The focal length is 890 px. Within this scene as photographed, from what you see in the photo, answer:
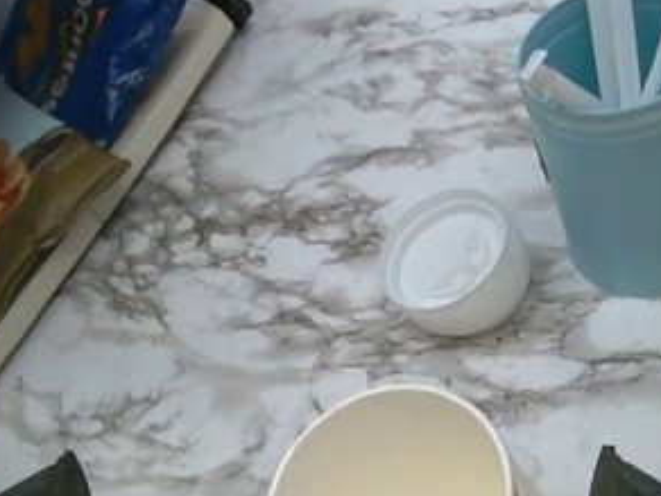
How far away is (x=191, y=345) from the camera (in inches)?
26.52

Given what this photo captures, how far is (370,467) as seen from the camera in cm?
33.3

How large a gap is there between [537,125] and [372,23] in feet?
1.270

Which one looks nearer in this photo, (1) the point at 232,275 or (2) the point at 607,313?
(2) the point at 607,313

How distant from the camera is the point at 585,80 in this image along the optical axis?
52.7 cm

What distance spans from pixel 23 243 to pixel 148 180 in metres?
0.132

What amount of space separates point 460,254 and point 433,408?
0.908 feet

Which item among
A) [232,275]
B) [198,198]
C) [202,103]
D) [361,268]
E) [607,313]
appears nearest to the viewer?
[607,313]

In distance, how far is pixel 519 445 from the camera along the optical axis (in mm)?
516

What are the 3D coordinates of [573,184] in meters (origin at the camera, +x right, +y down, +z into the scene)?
(0.135, -0.035, 0.496)

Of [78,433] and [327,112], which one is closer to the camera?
[78,433]

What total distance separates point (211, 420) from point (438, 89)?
0.327 metres

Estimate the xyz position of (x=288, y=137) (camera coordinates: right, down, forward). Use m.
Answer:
(-0.035, -0.093, 0.782)

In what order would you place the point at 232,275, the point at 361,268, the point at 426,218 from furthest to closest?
the point at 232,275 > the point at 361,268 > the point at 426,218

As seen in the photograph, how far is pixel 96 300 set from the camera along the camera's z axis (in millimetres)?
749

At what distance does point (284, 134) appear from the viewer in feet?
2.582

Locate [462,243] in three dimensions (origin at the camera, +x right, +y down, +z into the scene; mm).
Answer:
(87, -2, 586)

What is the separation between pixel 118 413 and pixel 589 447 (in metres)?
0.348

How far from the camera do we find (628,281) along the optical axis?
0.540 metres

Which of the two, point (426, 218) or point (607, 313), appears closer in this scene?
point (607, 313)

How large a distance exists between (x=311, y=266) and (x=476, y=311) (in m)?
0.164

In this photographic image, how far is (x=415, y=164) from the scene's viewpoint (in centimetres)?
70.0

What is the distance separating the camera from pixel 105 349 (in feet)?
2.327
